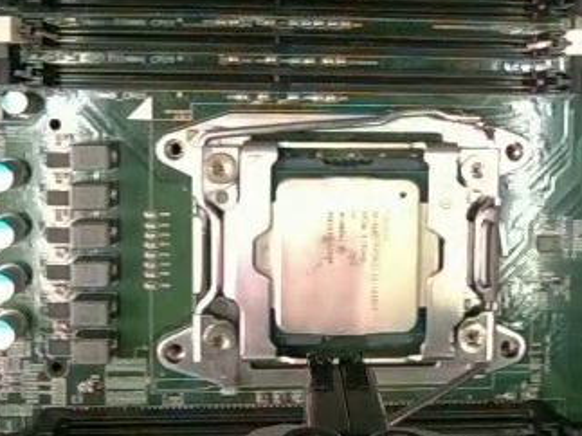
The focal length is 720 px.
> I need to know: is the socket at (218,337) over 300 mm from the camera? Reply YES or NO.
NO
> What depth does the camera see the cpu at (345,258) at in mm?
196 mm
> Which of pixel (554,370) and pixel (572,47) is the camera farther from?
Pixel (554,370)
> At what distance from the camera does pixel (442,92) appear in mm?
197 mm
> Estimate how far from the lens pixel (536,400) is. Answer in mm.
213 mm
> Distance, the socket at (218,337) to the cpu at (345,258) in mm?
41 mm
